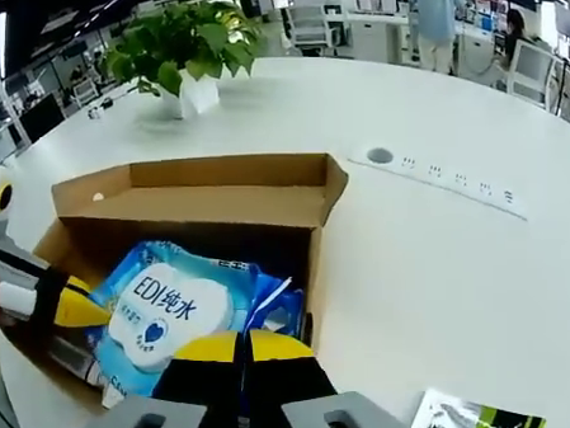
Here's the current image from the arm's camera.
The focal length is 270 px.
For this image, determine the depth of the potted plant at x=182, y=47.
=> About 0.436 m.
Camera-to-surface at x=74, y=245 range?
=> The depth is 0.247 m.
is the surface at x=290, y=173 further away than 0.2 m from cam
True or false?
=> True.
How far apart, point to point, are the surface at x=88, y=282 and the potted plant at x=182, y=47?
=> I get 0.465 m.
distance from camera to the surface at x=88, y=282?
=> About 0.261 m from the camera.
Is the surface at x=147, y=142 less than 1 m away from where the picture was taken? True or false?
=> True.
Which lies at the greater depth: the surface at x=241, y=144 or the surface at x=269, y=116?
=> I think the surface at x=269, y=116.
